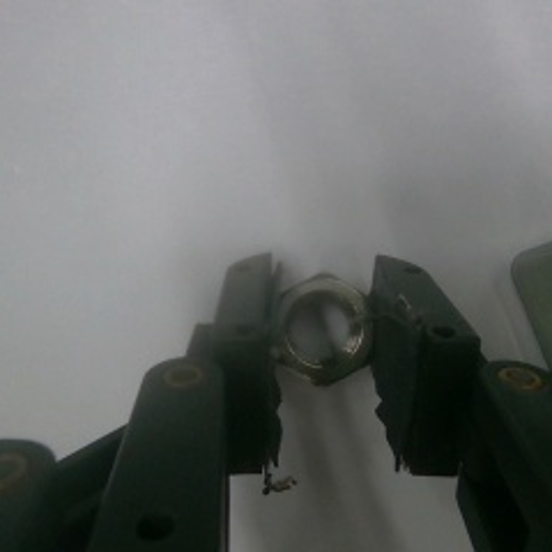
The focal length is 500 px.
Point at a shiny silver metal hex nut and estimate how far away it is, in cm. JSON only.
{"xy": [323, 339], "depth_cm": 9.1}
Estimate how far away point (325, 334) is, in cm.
9.1
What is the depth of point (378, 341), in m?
0.09
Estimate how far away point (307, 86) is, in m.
0.12
